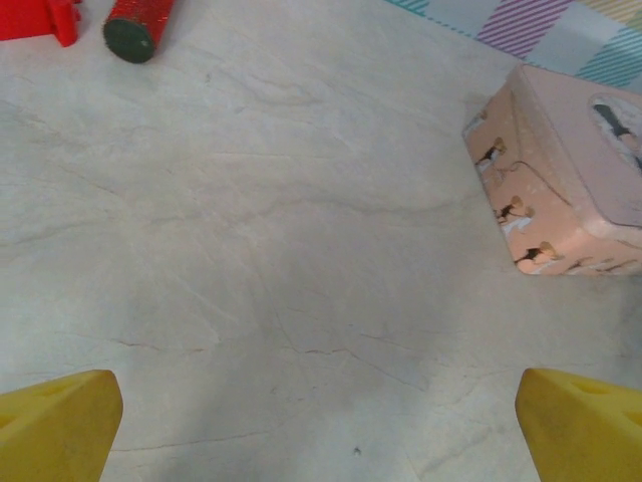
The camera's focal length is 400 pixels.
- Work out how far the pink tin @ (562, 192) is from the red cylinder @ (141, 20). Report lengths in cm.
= 34.9
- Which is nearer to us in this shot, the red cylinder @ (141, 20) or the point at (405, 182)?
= red cylinder @ (141, 20)
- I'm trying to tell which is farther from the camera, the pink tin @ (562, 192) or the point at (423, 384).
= pink tin @ (562, 192)
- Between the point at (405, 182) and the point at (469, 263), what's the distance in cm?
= 8.9
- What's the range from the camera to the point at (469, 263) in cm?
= 33.0
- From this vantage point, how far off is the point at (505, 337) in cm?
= 30.5
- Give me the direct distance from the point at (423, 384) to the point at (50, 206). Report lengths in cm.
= 26.5
